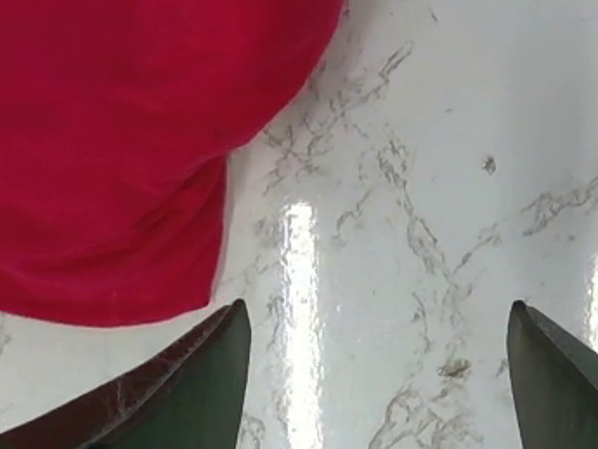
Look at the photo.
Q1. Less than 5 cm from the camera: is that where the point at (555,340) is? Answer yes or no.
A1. no

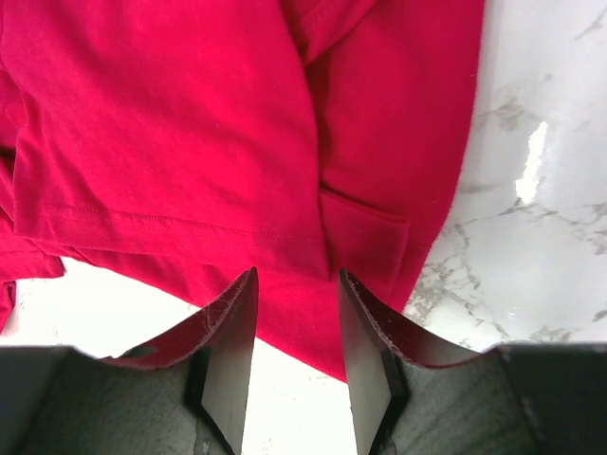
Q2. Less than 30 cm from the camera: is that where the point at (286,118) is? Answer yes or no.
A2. yes

